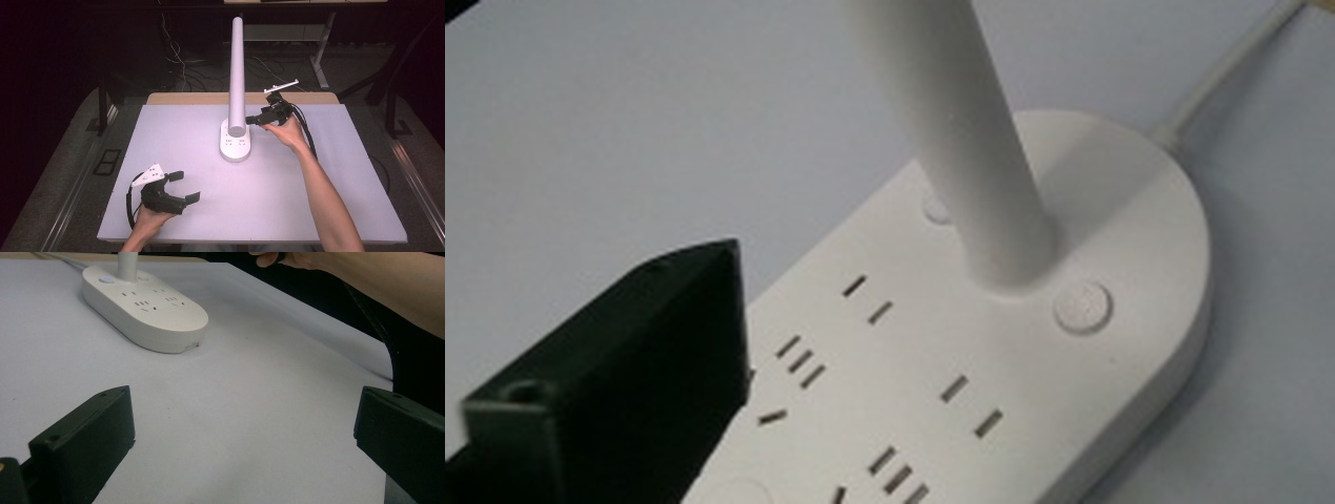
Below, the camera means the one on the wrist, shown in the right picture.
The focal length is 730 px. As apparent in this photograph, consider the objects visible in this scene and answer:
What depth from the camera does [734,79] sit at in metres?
0.320

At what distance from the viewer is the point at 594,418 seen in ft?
0.221

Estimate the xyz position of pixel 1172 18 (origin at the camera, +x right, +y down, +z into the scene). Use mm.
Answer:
(102, -85, 250)

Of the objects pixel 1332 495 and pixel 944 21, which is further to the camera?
pixel 1332 495

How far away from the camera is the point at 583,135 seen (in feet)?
1.108

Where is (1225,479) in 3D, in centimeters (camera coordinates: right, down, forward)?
(8.4, 5.7, 17.5)

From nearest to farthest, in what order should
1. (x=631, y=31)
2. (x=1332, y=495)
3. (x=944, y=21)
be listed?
(x=944, y=21)
(x=1332, y=495)
(x=631, y=31)

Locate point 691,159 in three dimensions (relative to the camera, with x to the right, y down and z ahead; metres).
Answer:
(-0.078, -0.037, 0.304)

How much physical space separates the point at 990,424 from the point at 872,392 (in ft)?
0.107

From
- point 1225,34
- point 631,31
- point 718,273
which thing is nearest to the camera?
point 718,273

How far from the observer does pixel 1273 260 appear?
19.5 centimetres

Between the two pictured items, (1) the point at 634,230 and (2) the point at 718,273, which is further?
(1) the point at 634,230

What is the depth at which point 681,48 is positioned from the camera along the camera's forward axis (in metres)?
0.345

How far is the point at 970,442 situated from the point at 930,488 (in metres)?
0.014

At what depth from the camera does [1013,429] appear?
17.0cm

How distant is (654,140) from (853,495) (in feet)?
0.646

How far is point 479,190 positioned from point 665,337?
0.312m

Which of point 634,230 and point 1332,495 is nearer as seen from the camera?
point 1332,495

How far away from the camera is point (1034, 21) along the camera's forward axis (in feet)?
0.897

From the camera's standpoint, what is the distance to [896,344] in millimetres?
193

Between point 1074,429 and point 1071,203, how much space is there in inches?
2.41

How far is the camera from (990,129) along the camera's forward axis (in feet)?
0.467

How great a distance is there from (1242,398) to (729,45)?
258mm
